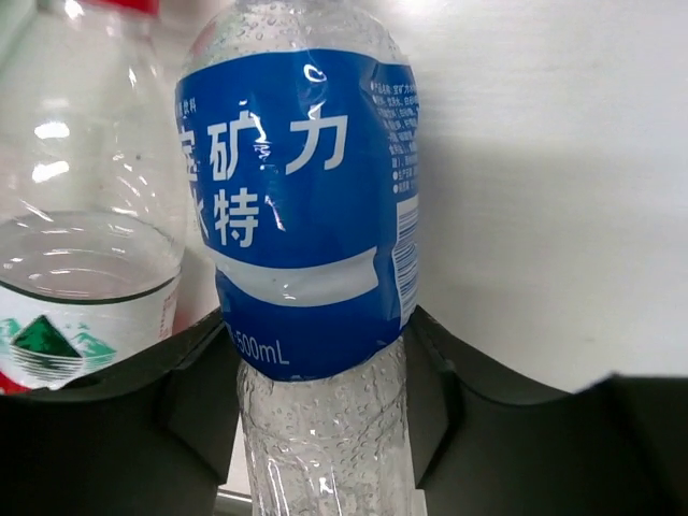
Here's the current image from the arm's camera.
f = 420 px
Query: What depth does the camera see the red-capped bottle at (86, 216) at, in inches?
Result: Roughly 5.4 in
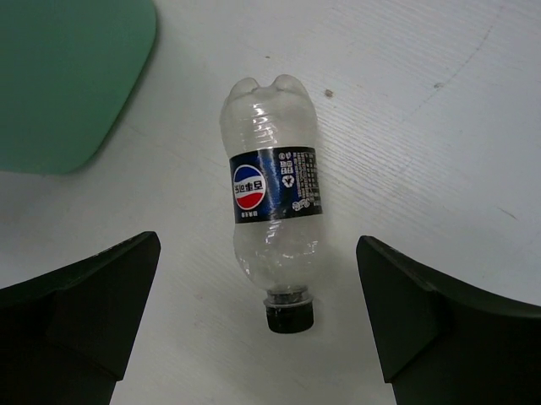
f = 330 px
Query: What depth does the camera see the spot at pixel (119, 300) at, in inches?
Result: Roughly 4.5 in
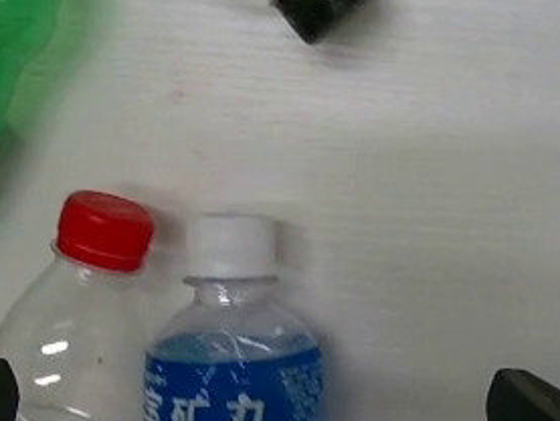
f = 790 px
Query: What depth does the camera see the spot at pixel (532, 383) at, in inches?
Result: Roughly 5.1 in
